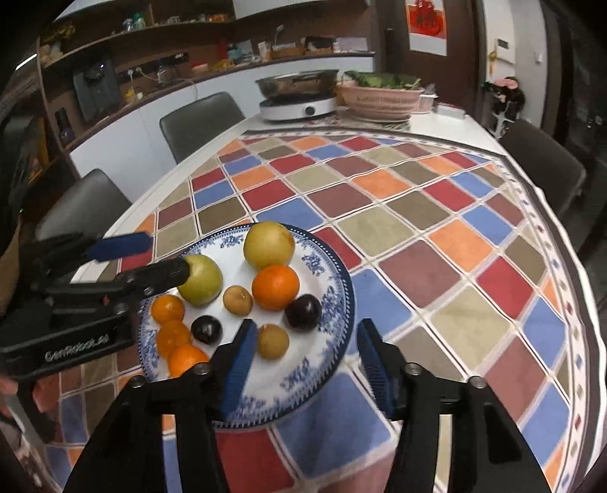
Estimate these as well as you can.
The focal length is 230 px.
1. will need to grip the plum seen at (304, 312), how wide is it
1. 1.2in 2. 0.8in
1
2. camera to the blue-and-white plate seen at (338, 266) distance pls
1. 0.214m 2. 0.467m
1
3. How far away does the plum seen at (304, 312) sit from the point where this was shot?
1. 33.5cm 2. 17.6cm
2
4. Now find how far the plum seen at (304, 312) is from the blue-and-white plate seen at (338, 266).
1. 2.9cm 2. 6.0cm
2
